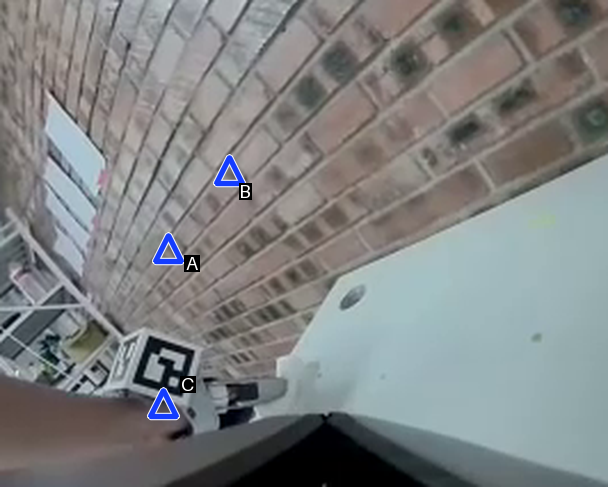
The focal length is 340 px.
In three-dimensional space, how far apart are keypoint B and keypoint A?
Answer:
44.4 cm
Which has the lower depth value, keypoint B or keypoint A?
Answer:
Keypoint B
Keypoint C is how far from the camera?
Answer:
30.8 cm
